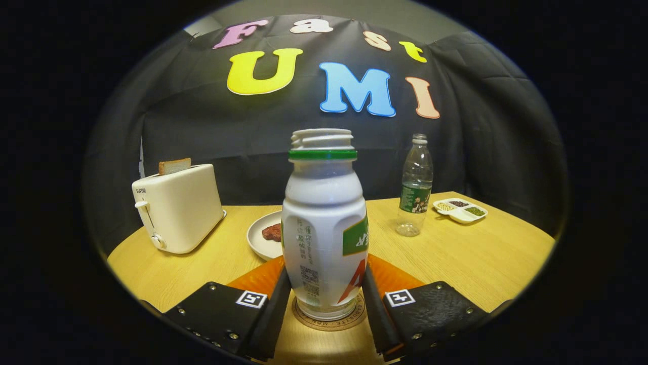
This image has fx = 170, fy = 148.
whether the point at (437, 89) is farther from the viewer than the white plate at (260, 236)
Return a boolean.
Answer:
true
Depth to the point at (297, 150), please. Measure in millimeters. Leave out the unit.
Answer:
80
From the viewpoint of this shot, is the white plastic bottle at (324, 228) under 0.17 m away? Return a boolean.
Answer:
true
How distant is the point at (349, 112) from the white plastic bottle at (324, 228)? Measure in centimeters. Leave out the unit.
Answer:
61.2
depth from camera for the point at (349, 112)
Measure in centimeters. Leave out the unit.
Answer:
56.8
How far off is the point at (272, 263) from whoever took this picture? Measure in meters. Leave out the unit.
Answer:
0.113
